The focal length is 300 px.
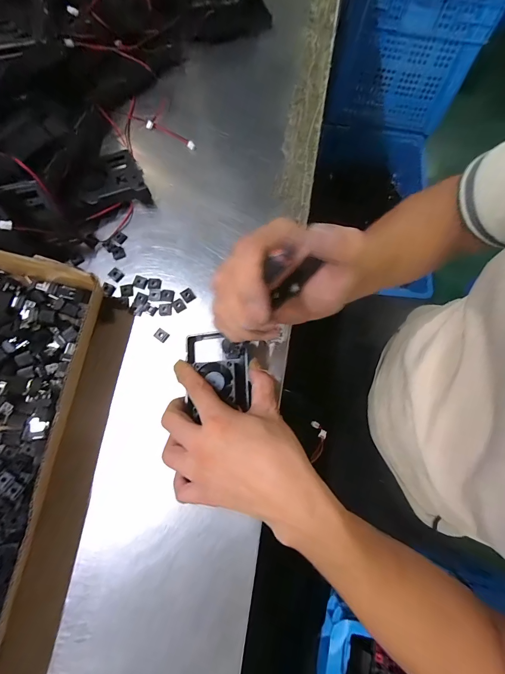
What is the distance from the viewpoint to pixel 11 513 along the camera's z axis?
272 millimetres

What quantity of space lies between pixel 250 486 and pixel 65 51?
523mm

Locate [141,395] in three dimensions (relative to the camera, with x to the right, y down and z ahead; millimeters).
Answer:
(-121, 64, 326)

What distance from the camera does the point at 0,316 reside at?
28.5cm

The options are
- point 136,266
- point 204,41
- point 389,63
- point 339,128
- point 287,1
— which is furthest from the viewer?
point 339,128

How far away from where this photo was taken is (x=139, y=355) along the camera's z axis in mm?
335

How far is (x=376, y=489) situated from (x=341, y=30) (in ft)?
3.651

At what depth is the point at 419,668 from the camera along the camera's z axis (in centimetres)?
22.7

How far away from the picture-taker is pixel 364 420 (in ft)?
1.607

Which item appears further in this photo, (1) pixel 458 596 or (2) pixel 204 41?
(2) pixel 204 41

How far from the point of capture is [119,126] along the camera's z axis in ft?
1.275

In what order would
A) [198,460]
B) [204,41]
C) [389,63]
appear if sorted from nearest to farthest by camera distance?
[198,460] < [204,41] < [389,63]

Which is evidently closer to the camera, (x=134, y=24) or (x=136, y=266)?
(x=136, y=266)

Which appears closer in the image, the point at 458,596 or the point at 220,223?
the point at 458,596

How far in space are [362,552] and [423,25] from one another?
115.5 centimetres

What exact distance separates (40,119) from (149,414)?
14.01 inches

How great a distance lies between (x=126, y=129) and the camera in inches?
15.29

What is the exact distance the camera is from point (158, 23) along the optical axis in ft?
1.312

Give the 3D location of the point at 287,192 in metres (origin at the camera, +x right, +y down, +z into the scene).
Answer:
(0.043, -0.177, 0.367)

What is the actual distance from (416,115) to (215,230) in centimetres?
98.5

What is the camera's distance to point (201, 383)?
263 millimetres

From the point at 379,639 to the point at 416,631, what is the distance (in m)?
0.028

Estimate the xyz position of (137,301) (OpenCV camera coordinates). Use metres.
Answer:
(-0.129, -0.040, 0.336)
